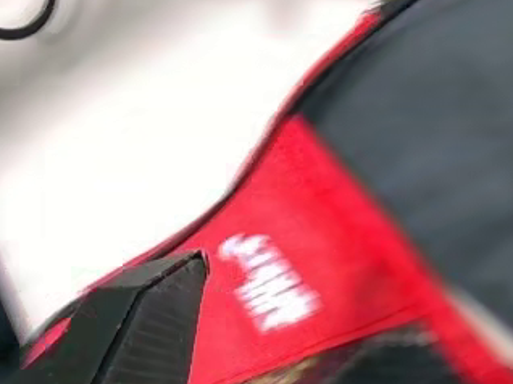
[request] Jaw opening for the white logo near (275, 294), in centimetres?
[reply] around 1.9 centimetres
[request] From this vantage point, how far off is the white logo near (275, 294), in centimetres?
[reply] around 19.4 centimetres
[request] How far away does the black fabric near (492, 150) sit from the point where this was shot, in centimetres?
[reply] around 20.6 centimetres
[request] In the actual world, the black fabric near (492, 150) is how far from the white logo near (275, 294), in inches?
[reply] around 3.3 inches
